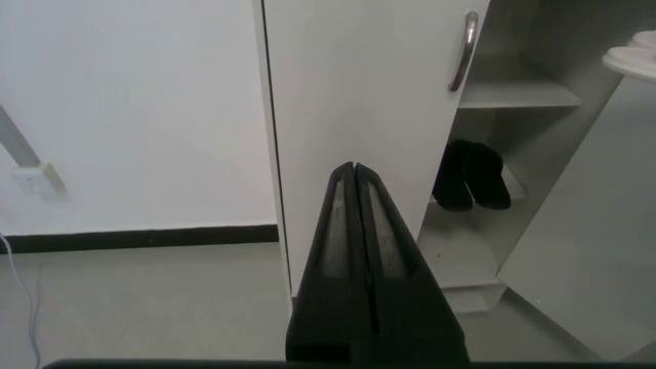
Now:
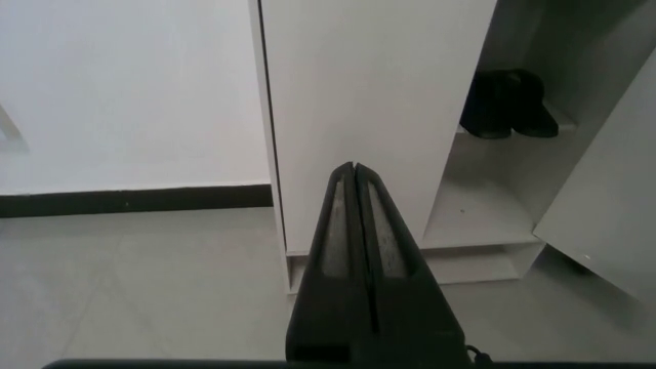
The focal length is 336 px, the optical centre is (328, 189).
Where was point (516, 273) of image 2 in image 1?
[485, 306]
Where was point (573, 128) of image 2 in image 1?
[524, 197]
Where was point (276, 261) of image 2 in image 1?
[281, 294]
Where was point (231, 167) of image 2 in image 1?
[242, 211]
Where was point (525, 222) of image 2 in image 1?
[491, 267]
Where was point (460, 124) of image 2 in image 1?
[433, 195]
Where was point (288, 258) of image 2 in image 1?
[292, 298]
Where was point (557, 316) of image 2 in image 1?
[517, 344]
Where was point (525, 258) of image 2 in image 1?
[493, 294]
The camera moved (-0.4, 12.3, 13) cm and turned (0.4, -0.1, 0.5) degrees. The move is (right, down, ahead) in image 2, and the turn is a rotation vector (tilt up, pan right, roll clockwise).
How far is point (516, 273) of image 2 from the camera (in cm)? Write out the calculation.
In image 1: (485, 306)
Lens distortion: small
Without the rotation = (485, 306) rotated by (-0.4, 0.1, -0.5) degrees = (487, 307)
Shift in y = 307 - 273 = 34 px
Pixels from centre = 307 - 189 = 118 px
Depth = (focal length · move down - pixels from centre · move ahead) / shift = (336 · 12.3 - 118 · 13) / 34 = (4132.8 - 1534) / 34 = 2598.8 / 34 = 76.4 cm
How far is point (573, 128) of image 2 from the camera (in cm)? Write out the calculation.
In image 1: (524, 197)
Lens distortion: small
Without the rotation = (524, 197) rotated by (-0.4, 0.1, -0.5) degrees = (525, 198)
Shift in y = 198 - 128 = 70 px
Pixels from centre = 198 - 189 = 9 px
Depth = (focal length · move down - pixels from centre · move ahead) / shift = (336 · 12.3 - 9 · 13) / 70 = (4132.8 - 117) / 70 = 4015.8 / 70 = 57.4 cm
